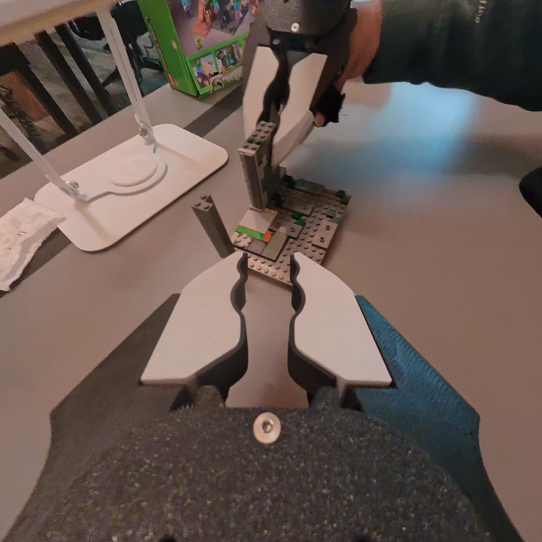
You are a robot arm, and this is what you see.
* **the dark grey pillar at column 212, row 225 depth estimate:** 18.3 cm
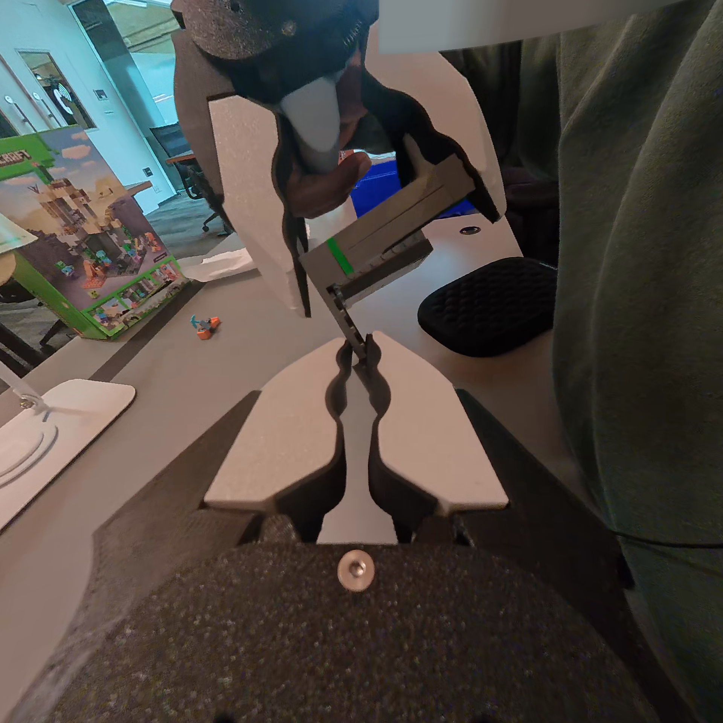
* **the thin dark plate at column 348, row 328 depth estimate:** 12.4 cm
